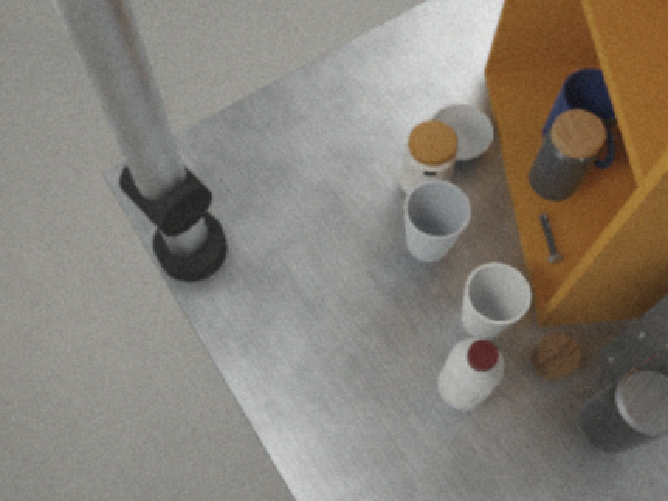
**So how far away from us is the bottle located at 470,373 in this picture?
A: 194 millimeters
B: 724 millimeters
C: 375 millimeters**
B

**Say the depth of the cup located at 434,217.
A: 893 millimeters
B: 458 millimeters**
A

**what is distance of the spot at 205,236 to the camera
A: 847 millimeters
B: 183 millimeters
C: 394 millimeters**
A

**What's the as-the-crow-flies distance from the cup located at 434,217 to the bottle located at 470,373?
A: 107 millimeters
B: 158 millimeters
C: 348 millimeters
D: 235 millimeters**
D

